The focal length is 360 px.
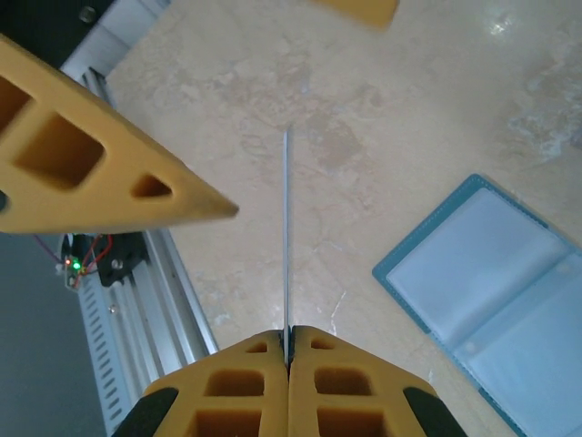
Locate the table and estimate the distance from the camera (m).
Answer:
[382, 109], 0.316 m

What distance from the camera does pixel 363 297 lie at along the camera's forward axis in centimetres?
27.5

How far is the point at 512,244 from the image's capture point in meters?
0.231

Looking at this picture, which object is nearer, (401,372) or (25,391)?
(401,372)

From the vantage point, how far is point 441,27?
312mm

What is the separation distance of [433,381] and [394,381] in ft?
0.667

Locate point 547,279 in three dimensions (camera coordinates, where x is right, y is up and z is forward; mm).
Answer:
(159, -39, 217)

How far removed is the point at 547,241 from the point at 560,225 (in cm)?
1.6

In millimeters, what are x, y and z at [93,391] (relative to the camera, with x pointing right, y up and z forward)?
(-213, -191, 387)

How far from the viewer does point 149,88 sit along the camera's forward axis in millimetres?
511

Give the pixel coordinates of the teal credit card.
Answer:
(285,228)

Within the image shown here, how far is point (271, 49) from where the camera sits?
1.345 feet

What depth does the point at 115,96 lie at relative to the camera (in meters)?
0.553

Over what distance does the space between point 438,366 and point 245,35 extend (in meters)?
0.412

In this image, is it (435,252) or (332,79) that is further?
(332,79)

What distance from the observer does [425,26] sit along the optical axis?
0.320 meters

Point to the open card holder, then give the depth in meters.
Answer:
(486, 272), 0.234 meters

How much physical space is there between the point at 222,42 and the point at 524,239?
40.9 cm

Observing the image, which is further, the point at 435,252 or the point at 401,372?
the point at 435,252

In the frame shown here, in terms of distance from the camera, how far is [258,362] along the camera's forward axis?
0.236 ft
